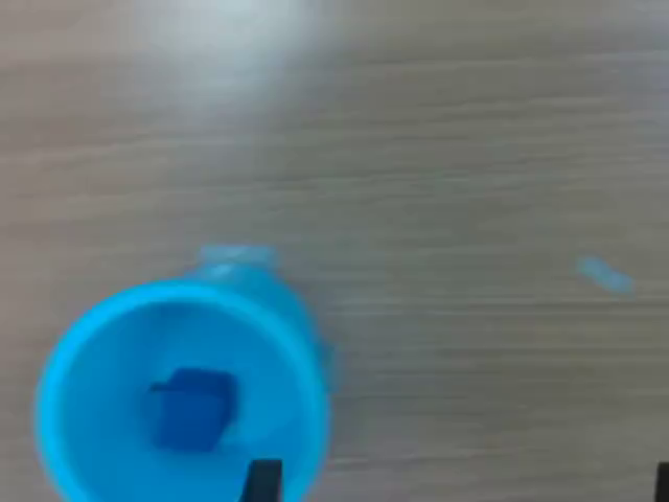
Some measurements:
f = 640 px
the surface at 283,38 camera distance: 27 cm
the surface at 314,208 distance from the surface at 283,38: 7 cm
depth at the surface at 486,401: 29 cm
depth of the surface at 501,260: 28 cm
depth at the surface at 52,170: 28 cm
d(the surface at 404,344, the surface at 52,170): 17 cm
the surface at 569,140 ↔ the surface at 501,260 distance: 6 cm
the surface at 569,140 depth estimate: 27 cm
